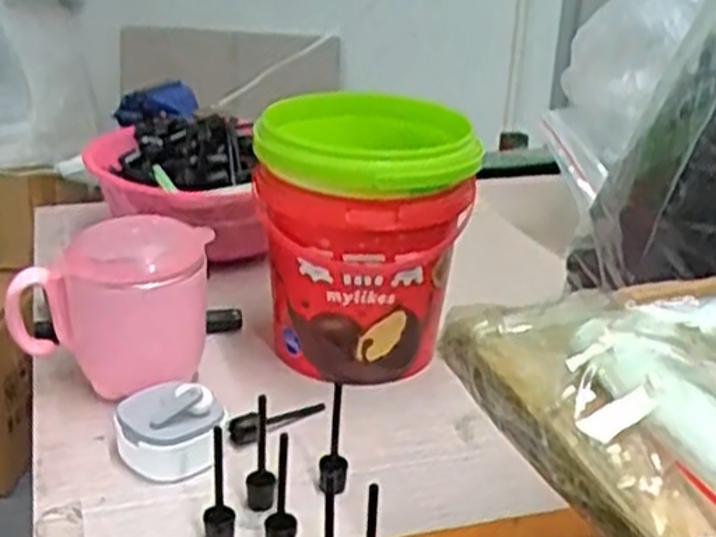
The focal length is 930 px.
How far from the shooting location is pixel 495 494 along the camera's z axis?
1.581 feet

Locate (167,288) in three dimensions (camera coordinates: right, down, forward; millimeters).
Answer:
(-105, 11, 510)

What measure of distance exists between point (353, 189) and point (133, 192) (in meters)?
0.213

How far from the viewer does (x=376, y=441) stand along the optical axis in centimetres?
52.5

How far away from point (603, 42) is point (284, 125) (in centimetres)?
28.1

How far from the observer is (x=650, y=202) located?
1.570 ft

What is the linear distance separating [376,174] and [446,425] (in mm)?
153

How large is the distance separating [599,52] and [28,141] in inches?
43.67

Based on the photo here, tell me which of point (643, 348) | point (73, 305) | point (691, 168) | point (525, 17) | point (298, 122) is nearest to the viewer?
point (643, 348)

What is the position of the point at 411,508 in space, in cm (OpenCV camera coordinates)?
(2.7, 12.2, 47.3)

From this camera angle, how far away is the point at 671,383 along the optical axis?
0.985 ft

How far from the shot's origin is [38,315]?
656 mm

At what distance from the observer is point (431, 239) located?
540mm

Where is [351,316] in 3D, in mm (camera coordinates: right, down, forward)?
(-4, 29, 554)

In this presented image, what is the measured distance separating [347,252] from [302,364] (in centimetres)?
8.7

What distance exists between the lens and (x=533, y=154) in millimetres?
1054

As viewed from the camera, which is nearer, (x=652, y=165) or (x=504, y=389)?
(x=504, y=389)

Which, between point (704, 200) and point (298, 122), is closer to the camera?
point (704, 200)

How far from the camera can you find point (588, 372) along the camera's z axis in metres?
0.318

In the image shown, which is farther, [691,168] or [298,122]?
[298,122]

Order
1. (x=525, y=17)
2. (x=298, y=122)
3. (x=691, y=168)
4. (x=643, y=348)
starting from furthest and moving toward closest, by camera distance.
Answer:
(x=525, y=17)
(x=298, y=122)
(x=691, y=168)
(x=643, y=348)

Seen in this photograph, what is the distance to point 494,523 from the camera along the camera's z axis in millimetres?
462

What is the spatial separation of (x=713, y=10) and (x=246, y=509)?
353mm
